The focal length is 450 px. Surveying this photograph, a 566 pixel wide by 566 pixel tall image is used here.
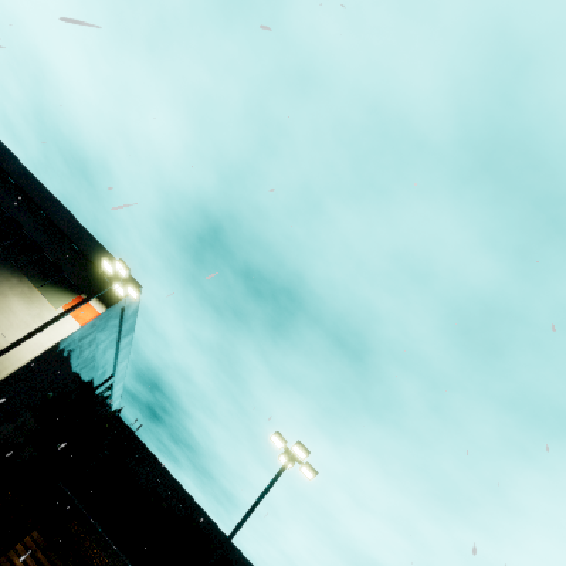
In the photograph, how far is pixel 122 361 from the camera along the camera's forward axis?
30690 mm

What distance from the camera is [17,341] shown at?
62.2 feet

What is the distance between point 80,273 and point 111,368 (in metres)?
9.71

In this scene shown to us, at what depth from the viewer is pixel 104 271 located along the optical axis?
77.0 feet

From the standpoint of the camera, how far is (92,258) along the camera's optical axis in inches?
930

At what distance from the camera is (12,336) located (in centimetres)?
2080

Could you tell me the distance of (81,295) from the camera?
2274 cm

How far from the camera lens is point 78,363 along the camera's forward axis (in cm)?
2577

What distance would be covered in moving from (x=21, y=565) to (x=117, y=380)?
17234mm

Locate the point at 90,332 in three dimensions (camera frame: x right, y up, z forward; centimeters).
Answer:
(-984, -233, 2372)

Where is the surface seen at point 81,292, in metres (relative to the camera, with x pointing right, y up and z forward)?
(-10.01, -0.32, 22.93)

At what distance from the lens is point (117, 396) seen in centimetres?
3636

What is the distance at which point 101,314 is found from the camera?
2251 centimetres

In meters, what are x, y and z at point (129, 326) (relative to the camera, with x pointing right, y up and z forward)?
(-8.89, -2.33, 26.83)
